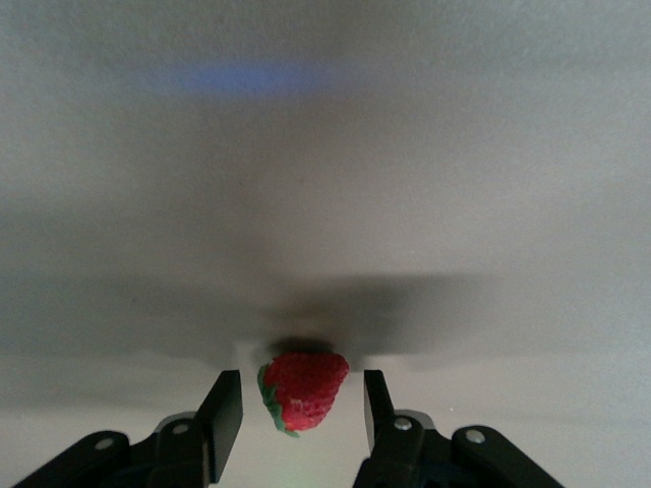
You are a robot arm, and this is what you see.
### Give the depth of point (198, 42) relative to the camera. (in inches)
3.7 inches.

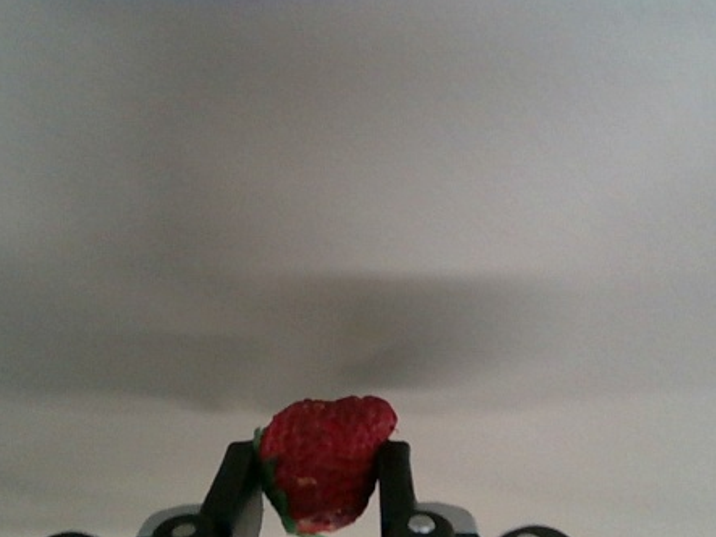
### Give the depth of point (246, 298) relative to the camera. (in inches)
7.0 inches.

